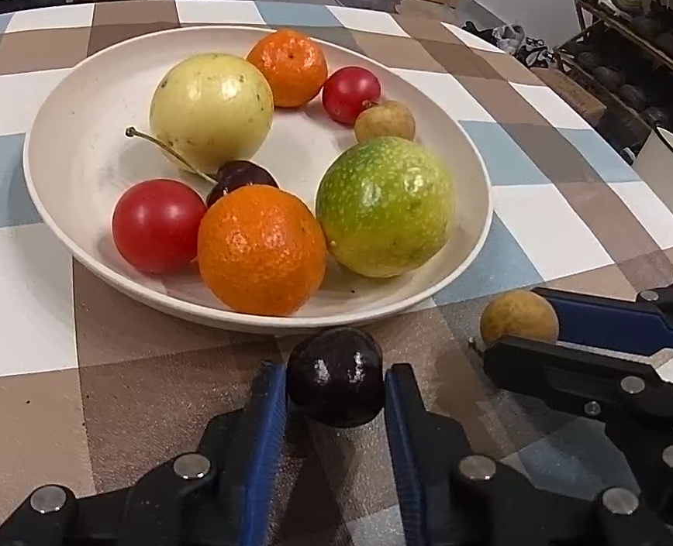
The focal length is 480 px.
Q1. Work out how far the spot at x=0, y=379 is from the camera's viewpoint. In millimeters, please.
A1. ~133 millimeters

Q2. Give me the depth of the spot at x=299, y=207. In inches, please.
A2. ~6.3 inches

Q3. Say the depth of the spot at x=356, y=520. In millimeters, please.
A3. ~139 millimeters

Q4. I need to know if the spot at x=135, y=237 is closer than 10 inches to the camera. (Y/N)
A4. Y

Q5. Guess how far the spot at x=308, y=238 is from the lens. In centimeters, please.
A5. ~15.7 centimeters

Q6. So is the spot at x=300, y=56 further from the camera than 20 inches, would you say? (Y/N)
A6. N

